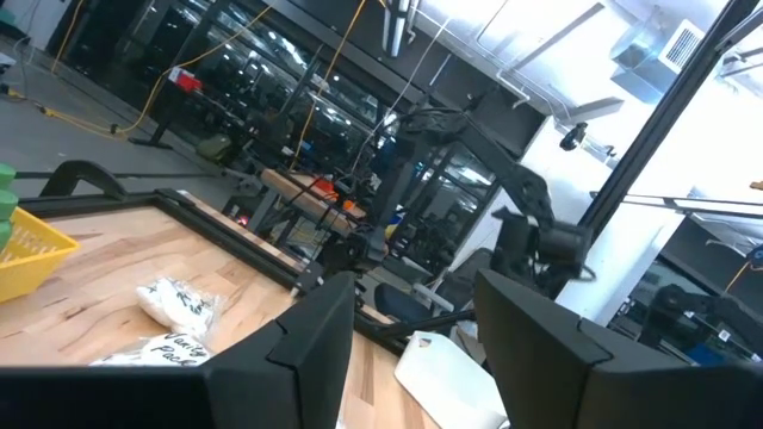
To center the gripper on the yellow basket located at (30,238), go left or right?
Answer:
Left.
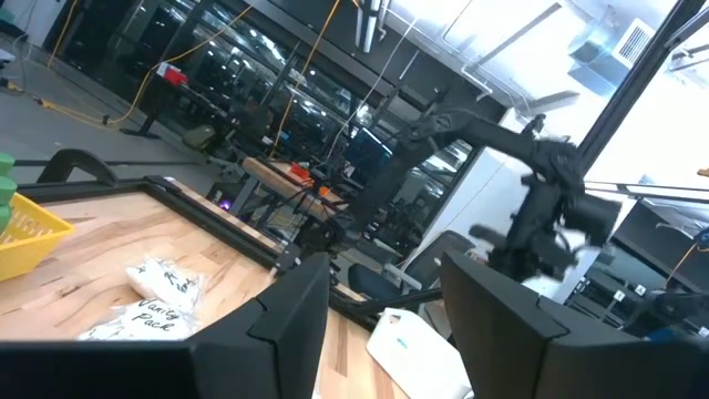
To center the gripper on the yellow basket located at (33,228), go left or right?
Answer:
Left.
